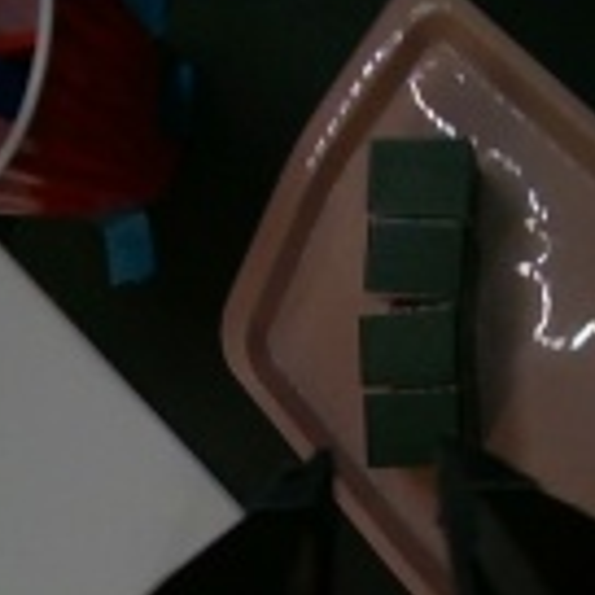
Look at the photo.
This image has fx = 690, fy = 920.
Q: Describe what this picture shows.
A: A dim view from above shows a gripper's dark fingers near a row of dark green blocks on a shiny pinkish tray, with a red container and a white surface off to the left.
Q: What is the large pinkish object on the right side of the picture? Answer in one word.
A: Tray
Q: Distance of the surface at [330, 369] from the lens? In inches, please.
A: approx. 11.4in
Q: What distance separates the surface at [242, 492] from the camera? In inches, please.
A: approx. 11.9in
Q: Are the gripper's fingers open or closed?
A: The gripper's fingers are open.
Q: Depth-wise, which is further back, the point at [413, 269] or the surface at [514, 553]?
A: the point at [413, 269]
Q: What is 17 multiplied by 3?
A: It is 51.
